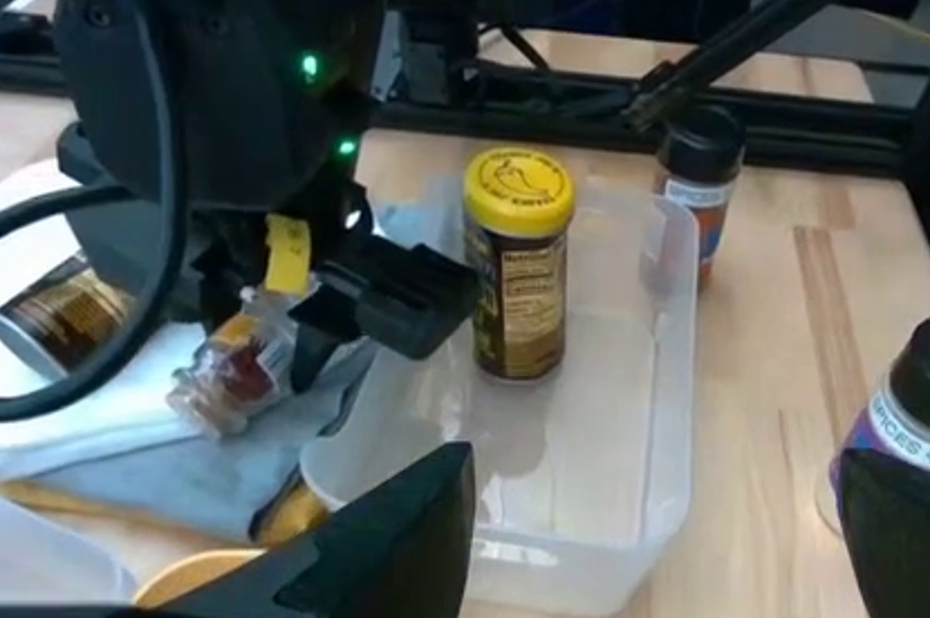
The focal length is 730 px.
How wide does the yellow-lidded jar near (518, 267) measure?
About 1.7 inches
Next: overall length of the yellow-lidded jar near (518, 267).
About 4.6 inches
Estimate the distance from the camera to the yellow-lidded jar near (518, 267).
About 12.7 inches
